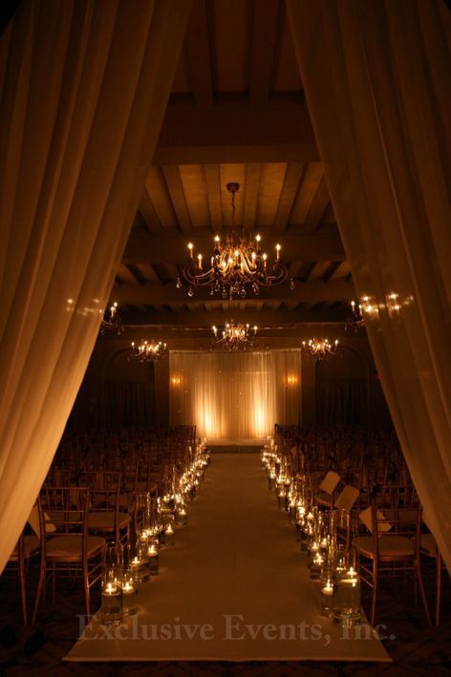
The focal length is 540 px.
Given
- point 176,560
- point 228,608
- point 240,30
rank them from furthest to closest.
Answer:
point 176,560 → point 228,608 → point 240,30

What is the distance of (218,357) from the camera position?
65.1 ft

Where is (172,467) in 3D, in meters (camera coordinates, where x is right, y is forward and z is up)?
(-0.76, 7.71, -1.86)

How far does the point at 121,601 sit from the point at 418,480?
8.85 feet

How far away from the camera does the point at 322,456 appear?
31.6ft

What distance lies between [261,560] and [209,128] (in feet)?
13.4

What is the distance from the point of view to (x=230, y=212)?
712 cm

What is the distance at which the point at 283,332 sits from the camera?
1803cm

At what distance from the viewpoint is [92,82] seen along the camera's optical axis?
2.05 meters

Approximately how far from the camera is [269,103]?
13.6ft

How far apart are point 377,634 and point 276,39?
4.09 metres

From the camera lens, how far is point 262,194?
255 inches

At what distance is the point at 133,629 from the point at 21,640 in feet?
2.71

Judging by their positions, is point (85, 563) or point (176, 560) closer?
point (85, 563)

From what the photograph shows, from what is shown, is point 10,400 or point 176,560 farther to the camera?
point 176,560

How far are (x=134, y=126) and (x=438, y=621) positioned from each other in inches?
159

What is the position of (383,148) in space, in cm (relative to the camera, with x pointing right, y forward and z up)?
(61, 205, 73)

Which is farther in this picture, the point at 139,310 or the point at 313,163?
the point at 139,310

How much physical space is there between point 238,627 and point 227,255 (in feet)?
12.5

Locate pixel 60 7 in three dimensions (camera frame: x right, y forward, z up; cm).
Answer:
(-63, 204, 126)

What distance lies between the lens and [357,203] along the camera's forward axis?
2.19 m

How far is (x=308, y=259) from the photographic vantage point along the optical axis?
26.3ft

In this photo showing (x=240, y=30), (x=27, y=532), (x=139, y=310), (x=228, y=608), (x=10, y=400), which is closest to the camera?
(x=10, y=400)
